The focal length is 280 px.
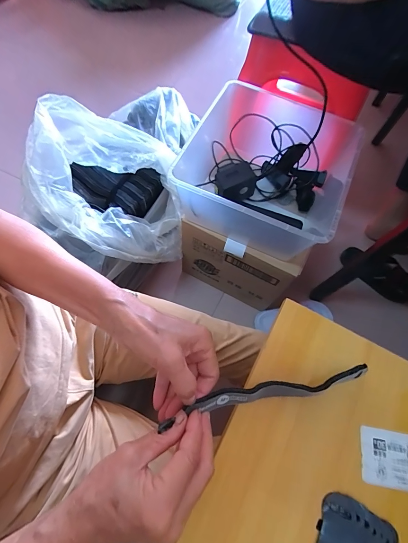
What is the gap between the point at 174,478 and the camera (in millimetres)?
200

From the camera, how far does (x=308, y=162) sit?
25.55 inches

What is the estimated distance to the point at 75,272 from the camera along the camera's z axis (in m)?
0.269

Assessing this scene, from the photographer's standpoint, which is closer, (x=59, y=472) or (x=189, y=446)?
(x=189, y=446)

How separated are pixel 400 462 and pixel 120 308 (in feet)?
1.011

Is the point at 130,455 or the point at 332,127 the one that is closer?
the point at 130,455

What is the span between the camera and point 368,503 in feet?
0.870

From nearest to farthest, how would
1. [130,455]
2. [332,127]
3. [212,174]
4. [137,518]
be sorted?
[137,518] < [130,455] < [332,127] < [212,174]

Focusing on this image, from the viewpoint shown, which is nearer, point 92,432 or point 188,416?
point 188,416

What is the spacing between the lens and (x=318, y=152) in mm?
638

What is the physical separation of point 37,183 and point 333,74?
2.102 ft

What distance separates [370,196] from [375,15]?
23.11 inches

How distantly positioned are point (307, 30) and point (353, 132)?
218 millimetres

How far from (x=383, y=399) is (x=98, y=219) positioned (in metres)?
0.529

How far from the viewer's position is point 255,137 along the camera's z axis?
669 mm

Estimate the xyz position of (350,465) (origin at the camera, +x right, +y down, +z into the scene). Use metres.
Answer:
(0.143, 0.189, 0.278)

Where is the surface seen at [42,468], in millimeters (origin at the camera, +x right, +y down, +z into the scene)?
(-188, 229, 326)

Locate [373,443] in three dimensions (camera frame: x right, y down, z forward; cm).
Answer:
(16.8, 17.1, 28.5)

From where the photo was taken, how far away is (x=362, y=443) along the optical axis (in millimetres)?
285

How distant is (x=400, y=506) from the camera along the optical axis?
0.871ft

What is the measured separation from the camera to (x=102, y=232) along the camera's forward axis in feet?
1.802

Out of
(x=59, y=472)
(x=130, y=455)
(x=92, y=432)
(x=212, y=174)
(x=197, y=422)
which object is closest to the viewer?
(x=130, y=455)

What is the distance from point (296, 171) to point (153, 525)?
2.107ft
